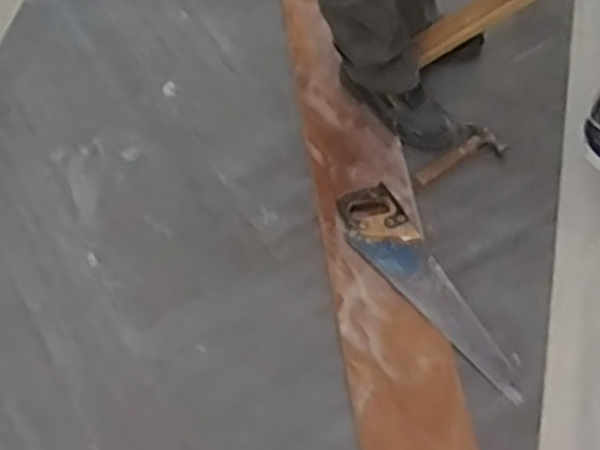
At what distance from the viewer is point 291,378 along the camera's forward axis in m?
1.382

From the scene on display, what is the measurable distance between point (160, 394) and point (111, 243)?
324mm

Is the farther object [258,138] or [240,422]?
[258,138]

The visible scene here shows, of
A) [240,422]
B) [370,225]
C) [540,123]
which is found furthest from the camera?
[540,123]

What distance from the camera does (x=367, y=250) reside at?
4.929ft

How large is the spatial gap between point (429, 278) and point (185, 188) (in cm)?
51.8

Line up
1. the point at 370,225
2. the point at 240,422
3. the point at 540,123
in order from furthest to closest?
the point at 540,123
the point at 370,225
the point at 240,422

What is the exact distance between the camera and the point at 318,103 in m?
1.666

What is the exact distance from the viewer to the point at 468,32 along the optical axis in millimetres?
1621

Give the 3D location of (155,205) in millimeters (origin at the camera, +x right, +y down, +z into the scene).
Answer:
(-290, -40, 1559)

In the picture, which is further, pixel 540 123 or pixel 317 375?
pixel 540 123

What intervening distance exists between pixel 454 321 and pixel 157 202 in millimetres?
627

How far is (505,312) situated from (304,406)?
1.367 ft

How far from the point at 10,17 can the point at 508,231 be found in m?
1.213

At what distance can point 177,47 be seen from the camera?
5.777 feet

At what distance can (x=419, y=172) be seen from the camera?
1.594 metres

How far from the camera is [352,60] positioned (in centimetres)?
147.1

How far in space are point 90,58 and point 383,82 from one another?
2.170ft

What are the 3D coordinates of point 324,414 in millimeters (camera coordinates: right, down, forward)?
(43, 329, 1352)

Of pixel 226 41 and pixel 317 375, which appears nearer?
pixel 317 375

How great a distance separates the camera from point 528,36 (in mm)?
1846

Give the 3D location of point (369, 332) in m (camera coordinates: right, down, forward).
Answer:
(0.127, 0.198, 1.429)

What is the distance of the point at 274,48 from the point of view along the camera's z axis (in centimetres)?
175.2
